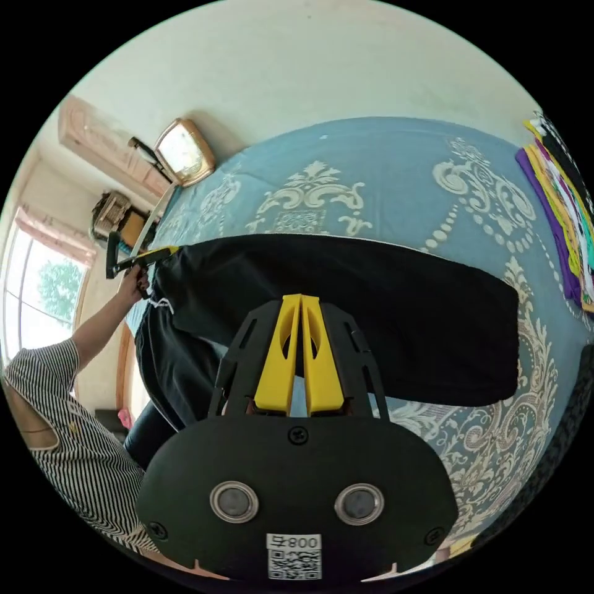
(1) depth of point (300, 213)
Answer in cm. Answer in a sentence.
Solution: From the viewpoint of this photo, point (300, 213) is 31.0 centimetres away.
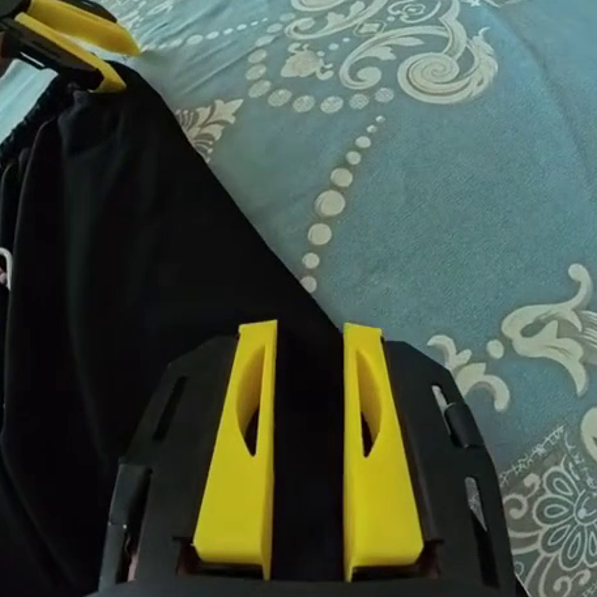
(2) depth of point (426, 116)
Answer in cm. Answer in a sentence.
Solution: From the viewpoint of this photo, point (426, 116) is 23.6 centimetres away.
